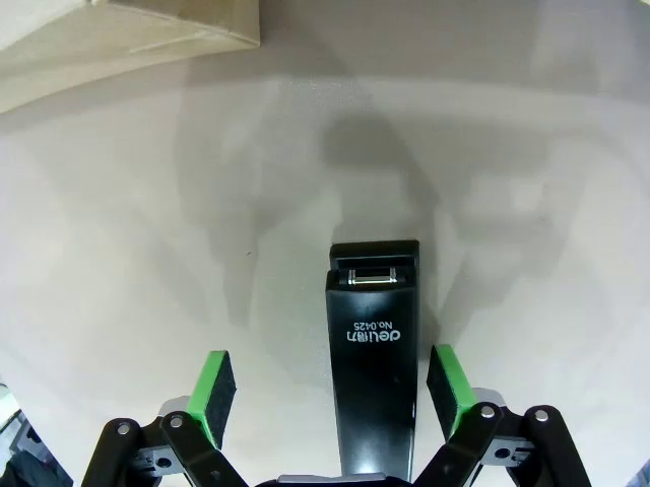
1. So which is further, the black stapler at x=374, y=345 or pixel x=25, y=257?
pixel x=25, y=257
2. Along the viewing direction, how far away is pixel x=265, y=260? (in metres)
0.141
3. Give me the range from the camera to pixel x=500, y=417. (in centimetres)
8.7
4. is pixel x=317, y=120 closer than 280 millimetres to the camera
yes
